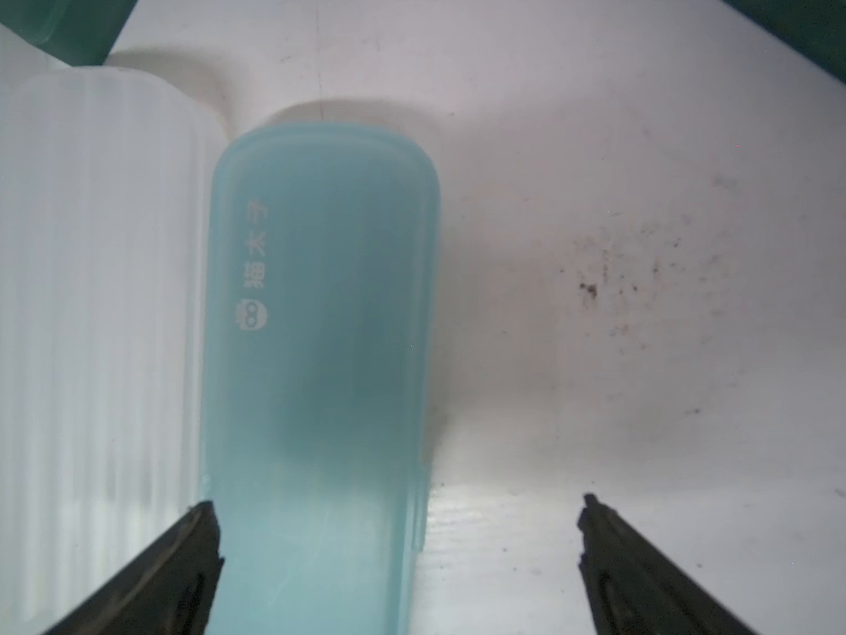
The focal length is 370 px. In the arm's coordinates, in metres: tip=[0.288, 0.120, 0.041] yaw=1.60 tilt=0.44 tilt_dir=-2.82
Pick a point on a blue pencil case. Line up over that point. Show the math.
Blue pencil case: at (319, 327)
Going straight down, the gripper lands at: (402, 478)
Offset right in the picture ≈ -0.025 m
Offset up in the picture ≈ 0.046 m
Picture right, in the arm's axes = (cos(yaw), sin(yaw)) = (cos(1.60), sin(1.60)) = (-0.029, 1.000)
Picture up, in the arm's axes = (-sin(yaw), cos(yaw)) = (-1.000, -0.029)
Move = offset right × picture right + offset up × picture up = -0.025 × (-0.029, 1.000) + 0.046 × (-1.000, -0.029) = (-0.045, -0.026) m
New position = tip + move = (0.288, 0.120) + (-0.045, -0.026) = (0.243, 0.094) m
Distance to move = √((-0.045)² + (-0.026)²) = 0.052 m
Lined up already (within 0.02 m)? 0.052 ≥ 0.02, so no
